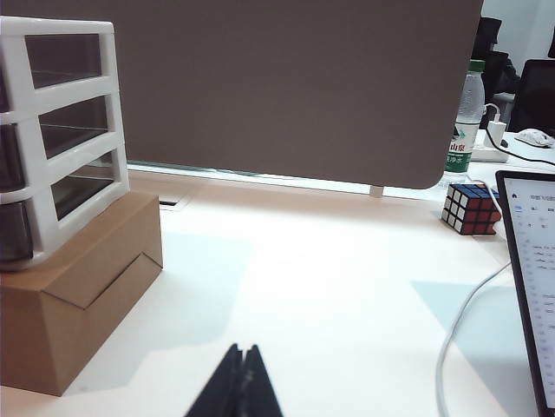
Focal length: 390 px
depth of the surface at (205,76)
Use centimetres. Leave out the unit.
63.1

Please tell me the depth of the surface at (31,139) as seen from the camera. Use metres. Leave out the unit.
0.256

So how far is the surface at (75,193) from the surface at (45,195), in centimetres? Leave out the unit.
6.6

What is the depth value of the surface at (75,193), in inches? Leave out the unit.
13.4

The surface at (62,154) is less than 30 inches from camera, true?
Yes

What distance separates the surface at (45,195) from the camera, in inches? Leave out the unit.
10.9

